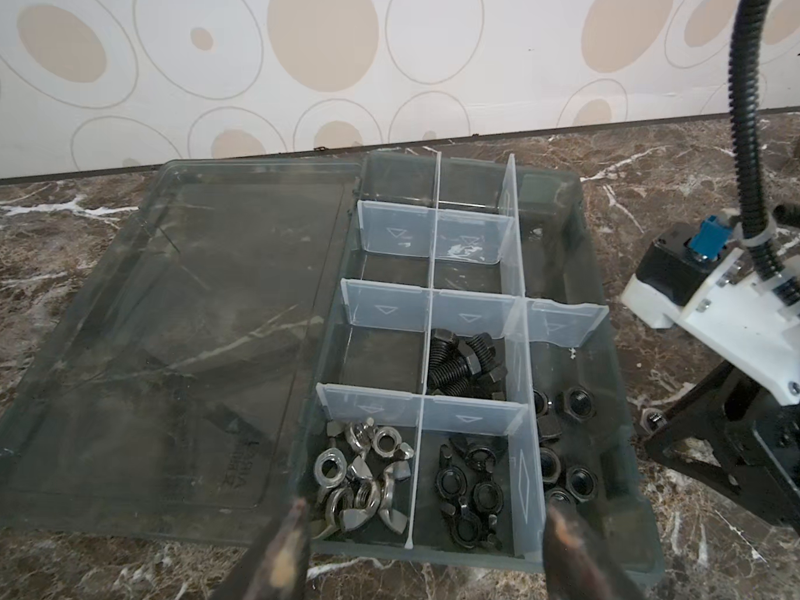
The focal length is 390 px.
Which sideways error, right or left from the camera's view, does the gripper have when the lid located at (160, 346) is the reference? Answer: right
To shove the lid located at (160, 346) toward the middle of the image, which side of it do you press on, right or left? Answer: left
